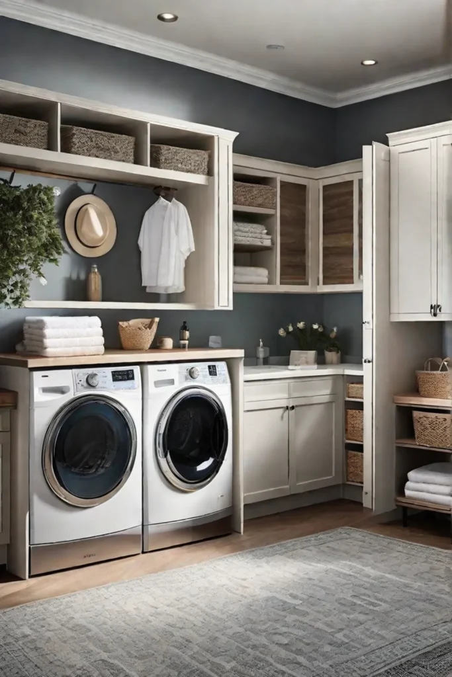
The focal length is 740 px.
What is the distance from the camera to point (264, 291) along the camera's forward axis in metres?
5.05

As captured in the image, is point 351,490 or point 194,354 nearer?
point 194,354

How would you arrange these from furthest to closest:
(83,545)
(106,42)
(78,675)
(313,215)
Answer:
(313,215), (106,42), (83,545), (78,675)

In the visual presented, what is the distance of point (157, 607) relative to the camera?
3113 mm

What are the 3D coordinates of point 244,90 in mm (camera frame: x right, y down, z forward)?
(131, -1756, 5195)

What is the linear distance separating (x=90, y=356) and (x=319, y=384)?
1.79 meters

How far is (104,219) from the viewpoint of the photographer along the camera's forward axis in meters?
4.34

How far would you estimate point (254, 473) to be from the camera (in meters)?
4.53

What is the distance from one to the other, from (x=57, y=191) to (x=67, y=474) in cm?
145

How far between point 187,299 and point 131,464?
1293 mm

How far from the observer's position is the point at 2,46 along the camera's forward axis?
399 centimetres

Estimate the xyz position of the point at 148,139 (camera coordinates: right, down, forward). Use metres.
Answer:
(-0.44, -1.13, 4.16)

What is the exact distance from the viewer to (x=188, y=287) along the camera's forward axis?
15.4 ft

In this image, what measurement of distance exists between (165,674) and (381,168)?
10.7ft

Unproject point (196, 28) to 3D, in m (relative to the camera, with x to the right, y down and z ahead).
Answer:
(-0.18, -1.86, 4.42)

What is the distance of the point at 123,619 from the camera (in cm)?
299

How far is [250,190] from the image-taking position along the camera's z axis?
16.4ft

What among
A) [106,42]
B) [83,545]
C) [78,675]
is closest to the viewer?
[78,675]

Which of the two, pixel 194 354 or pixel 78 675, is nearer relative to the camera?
pixel 78 675

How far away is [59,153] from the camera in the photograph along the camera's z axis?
3.81 meters

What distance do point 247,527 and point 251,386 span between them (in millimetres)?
849

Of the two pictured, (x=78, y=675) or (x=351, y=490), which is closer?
(x=78, y=675)

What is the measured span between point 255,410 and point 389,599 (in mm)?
1581
